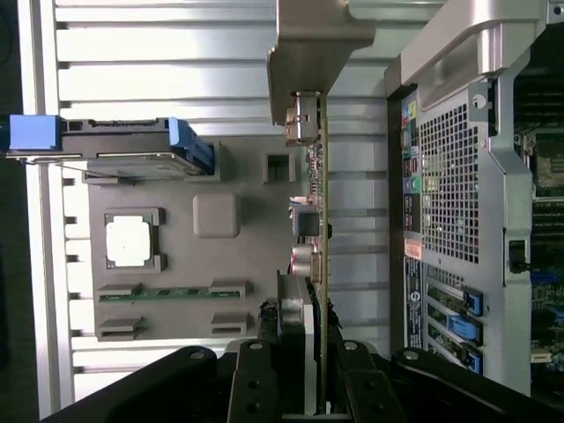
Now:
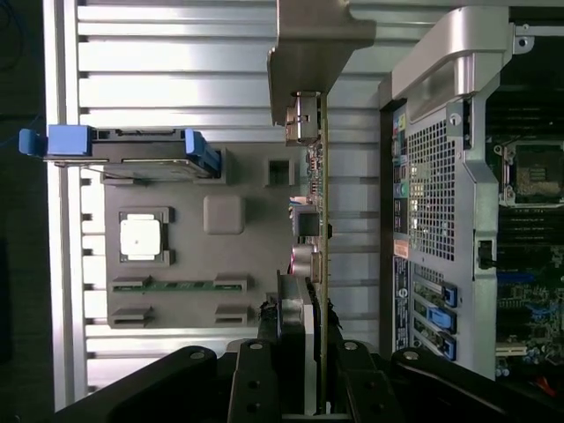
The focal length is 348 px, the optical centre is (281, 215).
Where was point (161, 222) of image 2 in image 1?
[151, 224]
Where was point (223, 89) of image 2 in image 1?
[217, 79]
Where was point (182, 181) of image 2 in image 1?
[173, 180]
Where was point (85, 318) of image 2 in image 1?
[70, 330]
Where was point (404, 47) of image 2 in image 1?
[412, 29]
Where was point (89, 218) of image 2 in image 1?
[73, 221]
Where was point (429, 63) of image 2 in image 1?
[446, 39]
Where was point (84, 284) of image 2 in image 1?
[69, 293]
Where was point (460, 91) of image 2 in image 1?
[485, 68]
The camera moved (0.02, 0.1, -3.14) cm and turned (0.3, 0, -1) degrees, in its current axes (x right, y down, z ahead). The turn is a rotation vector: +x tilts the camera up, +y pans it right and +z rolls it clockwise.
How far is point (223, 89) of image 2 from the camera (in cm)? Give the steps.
Match in image 1: (217, 79)
Lens distortion: small
Without the rotation = (217, 79) rotated by (-0.3, 0, 1) degrees = (219, 80)
Parallax in y = 80 − 89 = -9 px, too small to triangulate
Depth by eye ≈ 39.0 cm
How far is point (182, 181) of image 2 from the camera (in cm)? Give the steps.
Match in image 1: (173, 180)
Lens distortion: small
Without the rotation = (173, 180) rotated by (-0.3, 0, 1) degrees = (174, 180)
Parallax in x = 174 − 182 = -8 px, too small to triangulate
Depth by eye ≈ 38.5 cm
